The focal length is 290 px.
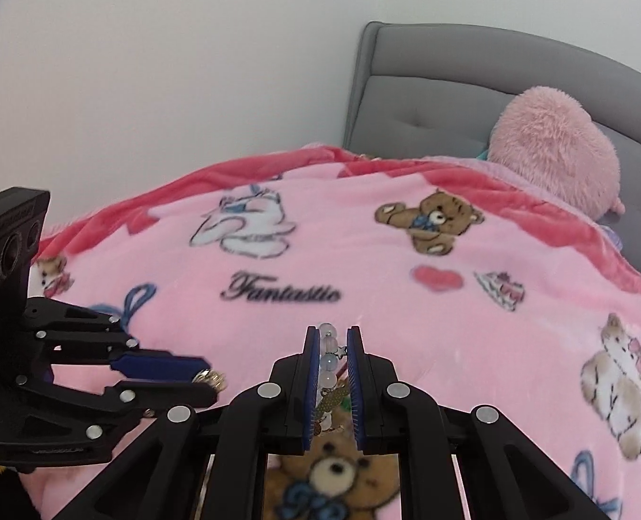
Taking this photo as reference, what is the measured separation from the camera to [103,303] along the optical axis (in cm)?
35.5

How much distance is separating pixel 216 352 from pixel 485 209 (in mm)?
577

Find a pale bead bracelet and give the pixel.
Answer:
(328, 354)

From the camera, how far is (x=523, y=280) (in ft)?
1.388

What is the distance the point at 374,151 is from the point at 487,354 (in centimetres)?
93.2

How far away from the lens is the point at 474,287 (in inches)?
15.89

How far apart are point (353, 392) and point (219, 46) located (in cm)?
101.6

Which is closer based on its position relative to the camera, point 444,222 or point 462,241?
point 462,241

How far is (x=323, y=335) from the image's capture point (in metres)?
0.118

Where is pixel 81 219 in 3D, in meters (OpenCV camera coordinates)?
(-0.575, -0.101, 0.522)

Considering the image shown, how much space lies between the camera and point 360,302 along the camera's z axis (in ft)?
1.261

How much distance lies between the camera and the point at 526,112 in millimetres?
521

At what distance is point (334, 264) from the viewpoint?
0.450 meters

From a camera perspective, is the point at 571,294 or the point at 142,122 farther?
the point at 142,122

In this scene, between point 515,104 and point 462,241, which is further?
point 515,104

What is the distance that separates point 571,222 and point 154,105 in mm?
1147

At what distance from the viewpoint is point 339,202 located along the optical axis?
0.621 metres

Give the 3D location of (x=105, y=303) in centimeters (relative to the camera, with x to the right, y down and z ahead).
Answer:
(-33.1, 6.5, 35.6)
